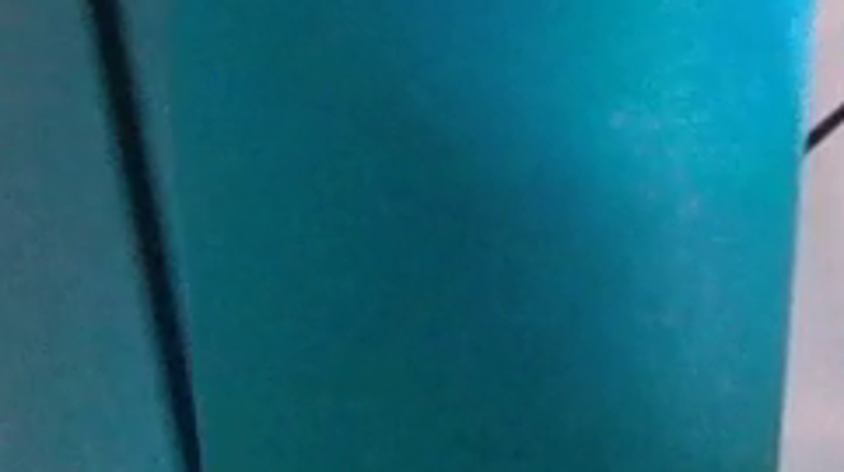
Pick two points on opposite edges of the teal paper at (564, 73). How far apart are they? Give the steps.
Physical size ≈ 2.6 cm
Edges: (173, 73), (800, 73)
Size in pixels = 800 − 173 = 627 px
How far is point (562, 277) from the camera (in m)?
0.05
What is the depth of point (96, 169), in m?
0.13
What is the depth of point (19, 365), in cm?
12.1
